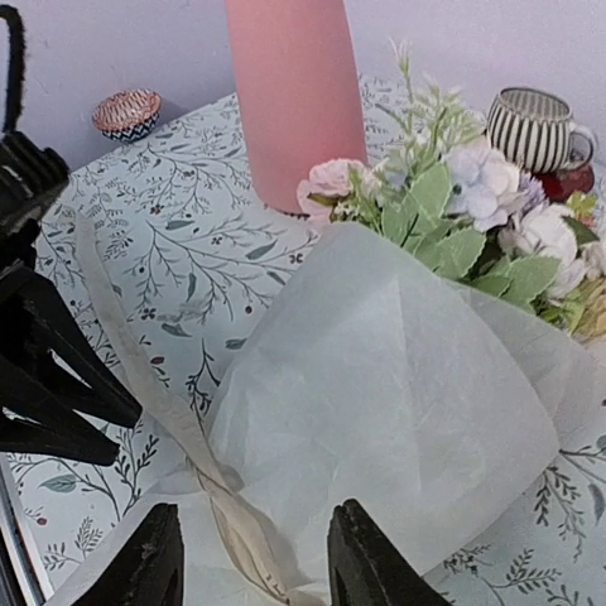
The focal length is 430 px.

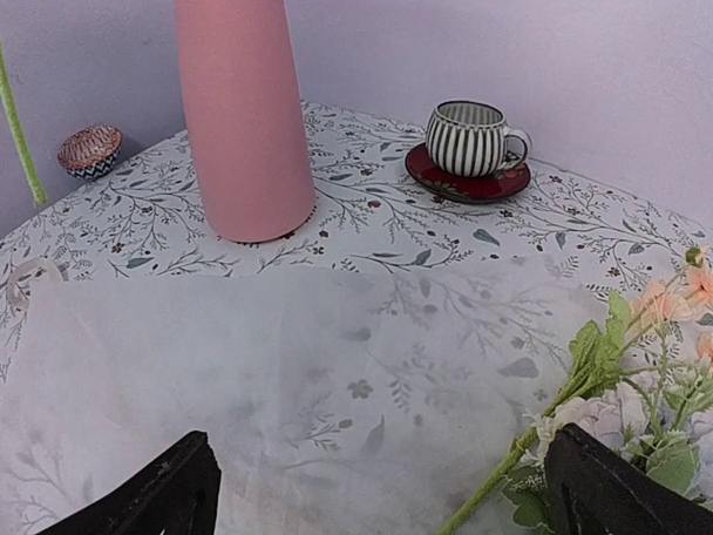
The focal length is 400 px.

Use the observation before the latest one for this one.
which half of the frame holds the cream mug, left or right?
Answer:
right
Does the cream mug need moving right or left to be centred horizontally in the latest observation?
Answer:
left
